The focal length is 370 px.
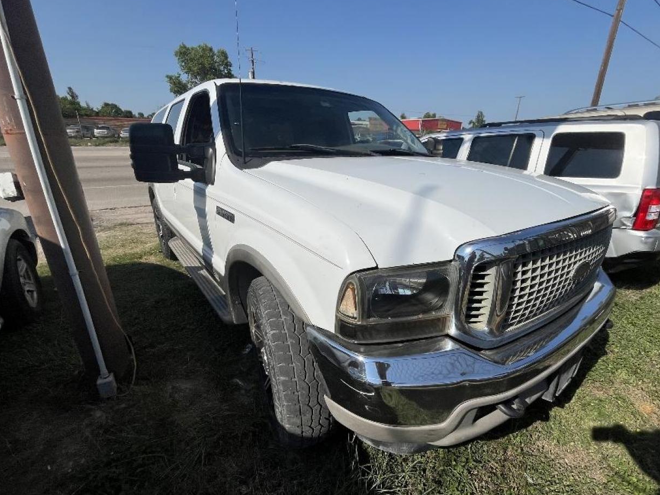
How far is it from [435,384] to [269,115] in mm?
2120

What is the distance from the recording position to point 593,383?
8.29 ft

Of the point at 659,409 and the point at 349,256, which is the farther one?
the point at 659,409

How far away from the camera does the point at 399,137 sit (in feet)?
10.4

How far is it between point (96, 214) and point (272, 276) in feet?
26.3

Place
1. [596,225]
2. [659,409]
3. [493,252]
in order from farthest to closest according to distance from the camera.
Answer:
1. [659,409]
2. [596,225]
3. [493,252]

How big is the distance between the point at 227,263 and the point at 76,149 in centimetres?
3320

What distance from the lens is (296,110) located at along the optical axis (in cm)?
280

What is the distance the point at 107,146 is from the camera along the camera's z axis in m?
33.3

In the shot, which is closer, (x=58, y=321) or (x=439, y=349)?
(x=439, y=349)

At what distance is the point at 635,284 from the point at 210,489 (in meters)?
4.78

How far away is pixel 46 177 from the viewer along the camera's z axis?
2.07 metres

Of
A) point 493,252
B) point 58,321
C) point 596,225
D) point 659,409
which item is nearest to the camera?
point 493,252

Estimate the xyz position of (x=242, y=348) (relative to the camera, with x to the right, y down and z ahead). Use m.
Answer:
(-0.69, 0.81, 2.96)

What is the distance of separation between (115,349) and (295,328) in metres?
1.46

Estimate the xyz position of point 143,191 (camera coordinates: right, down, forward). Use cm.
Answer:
(-566, -170, 1172)

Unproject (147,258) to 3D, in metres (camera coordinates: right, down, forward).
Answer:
(-2.47, 0.16, 5.18)

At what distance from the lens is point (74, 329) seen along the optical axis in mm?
2359

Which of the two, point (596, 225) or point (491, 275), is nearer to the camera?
point (491, 275)

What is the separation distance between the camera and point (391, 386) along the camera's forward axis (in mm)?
1297

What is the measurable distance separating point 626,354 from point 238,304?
3035mm

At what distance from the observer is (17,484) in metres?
1.89

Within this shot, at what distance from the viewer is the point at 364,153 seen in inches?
107
